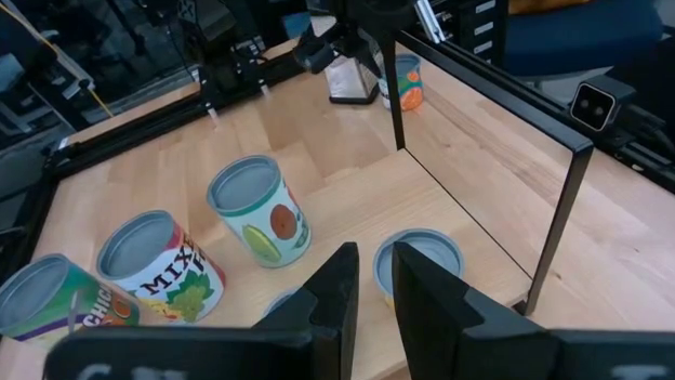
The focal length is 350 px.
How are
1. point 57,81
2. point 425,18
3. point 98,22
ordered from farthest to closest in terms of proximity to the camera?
point 98,22 → point 57,81 → point 425,18

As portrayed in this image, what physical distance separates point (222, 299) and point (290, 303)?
0.28 m

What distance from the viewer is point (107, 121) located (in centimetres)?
73.7

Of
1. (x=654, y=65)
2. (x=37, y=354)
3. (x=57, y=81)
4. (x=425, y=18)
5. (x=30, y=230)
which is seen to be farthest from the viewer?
(x=57, y=81)

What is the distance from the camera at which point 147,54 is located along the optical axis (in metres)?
2.98

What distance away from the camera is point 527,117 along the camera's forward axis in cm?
18.0

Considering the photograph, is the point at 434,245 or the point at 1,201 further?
the point at 1,201

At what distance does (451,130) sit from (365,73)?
0.17 metres

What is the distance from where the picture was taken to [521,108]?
18.6cm

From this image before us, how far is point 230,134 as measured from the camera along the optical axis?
59.7cm

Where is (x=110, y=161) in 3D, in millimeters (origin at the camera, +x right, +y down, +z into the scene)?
(-414, -51, 640)

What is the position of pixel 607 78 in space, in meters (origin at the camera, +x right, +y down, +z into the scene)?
(0.289, -0.119, 0.370)

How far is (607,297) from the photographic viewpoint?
0.28m

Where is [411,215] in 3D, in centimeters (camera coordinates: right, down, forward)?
(6.9, 2.4, 32.6)

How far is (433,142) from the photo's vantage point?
18.00 inches

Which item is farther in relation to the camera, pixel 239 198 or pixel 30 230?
pixel 30 230

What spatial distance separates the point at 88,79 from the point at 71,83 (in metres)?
0.11

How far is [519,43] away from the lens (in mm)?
1094

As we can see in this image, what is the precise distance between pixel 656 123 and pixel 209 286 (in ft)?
1.47

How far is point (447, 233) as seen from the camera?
0.30 m

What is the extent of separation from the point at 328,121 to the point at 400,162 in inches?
8.03

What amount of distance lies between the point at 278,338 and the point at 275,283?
292 millimetres
